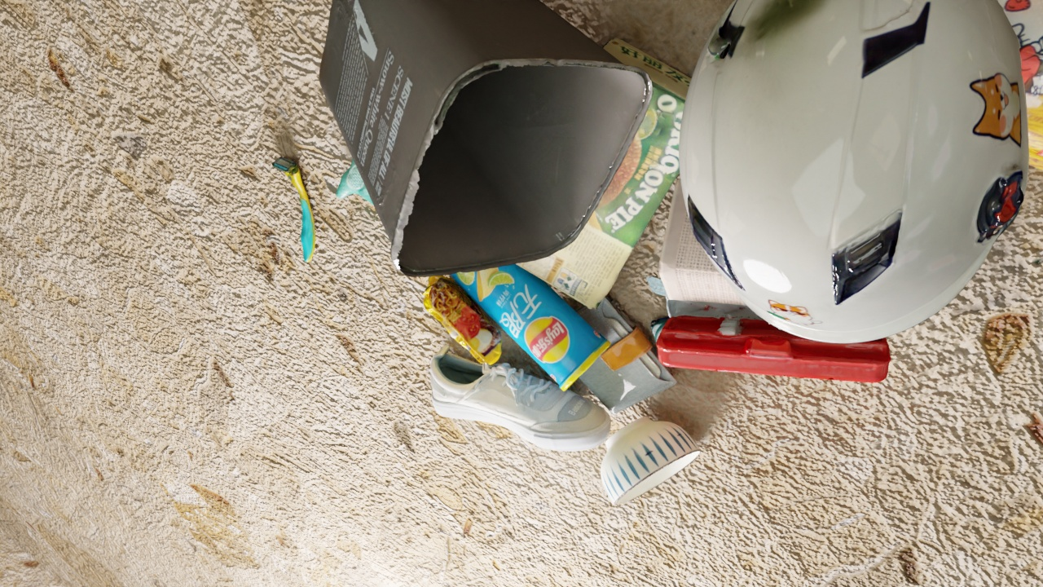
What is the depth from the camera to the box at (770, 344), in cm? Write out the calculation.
Edges: (654, 331), (890, 350)
True span parallel to the image plane ~ 21.7 cm
Span in the image = sqrt((890 - 654)**2 + (350 - 331)**2) = 237 px
Focal length ~ 750 px
Depth = focal length * true span / span in the image = 750 * 21.7 / 237 = 68.7 cm
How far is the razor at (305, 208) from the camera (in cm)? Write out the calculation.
Edges: (279, 157), (311, 258)
True span parallel to the image plane ~ 12.9 cm
Span in the image = sqrt((311 - 279)**2 + (258 - 157)**2) = 106 px
Depth = focal length * true span / span in the image = 750 * 12.9 / 106 = 91.3 cm
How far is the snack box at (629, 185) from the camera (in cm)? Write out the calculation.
Edges: (660, 60), (570, 298)
True span parallel to the image plane ~ 24.1 cm
Span in the image = sqrt((660 - 570)**2 + (298 - 60)**2) = 254 px
Depth = focal length * true span / span in the image = 750 * 24.1 / 254 = 71.2 cm
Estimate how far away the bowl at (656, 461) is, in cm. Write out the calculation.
Edges: (602, 485), (689, 434)
True span parallel to the image plane ~ 11.4 cm
Span in the image = sqrt((689 - 602)**2 + (485 - 434)**2) = 101 px
Depth = focal length * true span / span in the image = 750 * 11.4 / 101 = 84.7 cm
